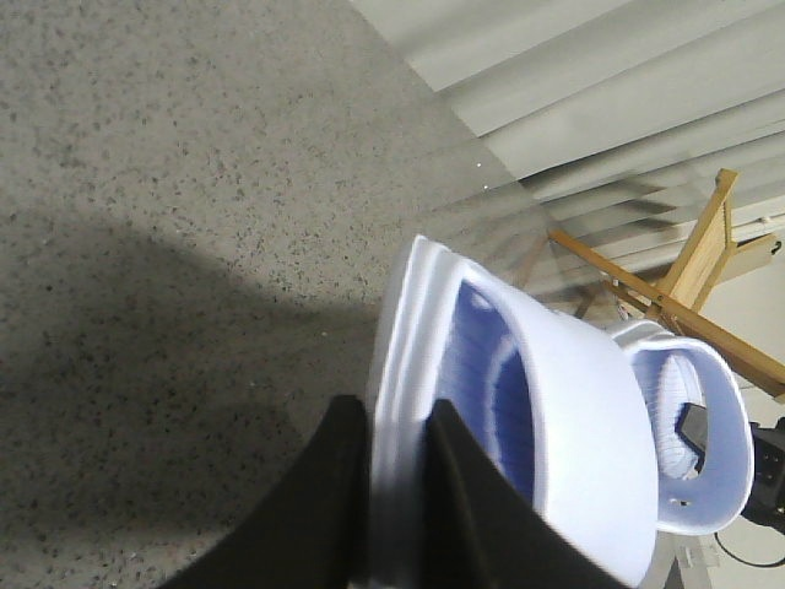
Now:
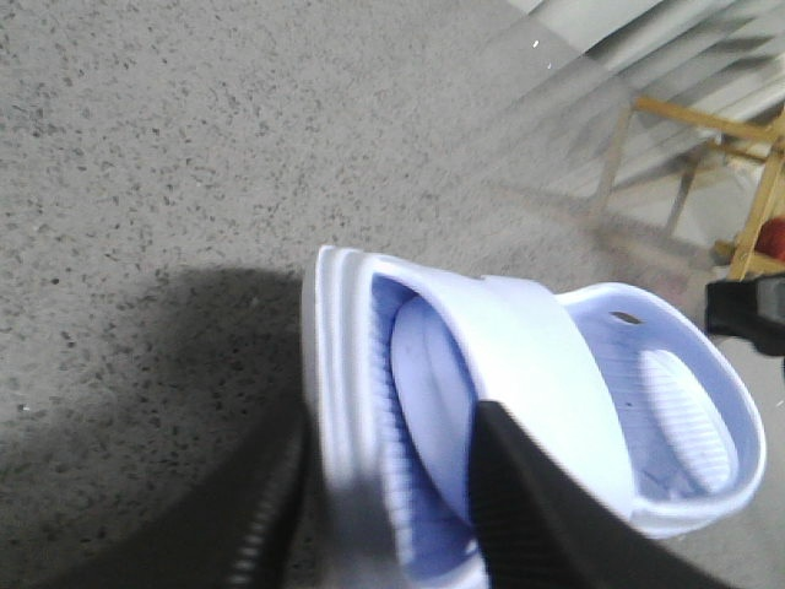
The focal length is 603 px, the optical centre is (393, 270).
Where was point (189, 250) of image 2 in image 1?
[157, 285]
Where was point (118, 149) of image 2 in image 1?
[122, 189]
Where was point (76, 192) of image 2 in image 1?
[82, 218]
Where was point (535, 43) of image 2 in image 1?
[478, 164]
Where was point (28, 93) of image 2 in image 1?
[65, 129]
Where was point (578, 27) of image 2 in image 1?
[517, 158]
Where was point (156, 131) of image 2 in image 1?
[155, 180]
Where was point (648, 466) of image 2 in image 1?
hidden
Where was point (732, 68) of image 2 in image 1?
[638, 224]
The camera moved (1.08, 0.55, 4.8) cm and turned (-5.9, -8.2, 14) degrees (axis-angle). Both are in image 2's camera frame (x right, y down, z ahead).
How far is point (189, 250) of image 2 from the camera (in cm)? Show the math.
Same point in image 1: (157, 285)
Lens distortion: small
Corrected for the turn = (157, 285) rotated by (5.9, 8.2, -14) degrees = (254, 268)
Parallax in x = 254 - 189 = 65 px
Pixels from centre = 254 - 393 = -139 px
Depth = (focal length · move right - pixels from centre · move ahead) / parallax = (603 · 1.08 - (-139) · 4.8) / 65 = (651.24 - (-667.2)) / 65 = 1318.44 / 65 = 20.3 cm
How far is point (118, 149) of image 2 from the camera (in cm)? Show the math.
Same point in image 1: (122, 189)
Lens distortion: small
Corrected for the turn = (122, 189) rotated by (5.9, 8.2, -14) degrees = (198, 187)
Parallax in x = 198 - 118 = 80 px
Pixels from centre = 198 - 393 = -195 px
Depth = (focal length · move right - pixels from centre · move ahead) / parallax = (603 · 1.08 - (-195) · 4.8) / 80 = (651.24 - (-936)) / 80 = 1587.24 / 80 = 19.8 cm
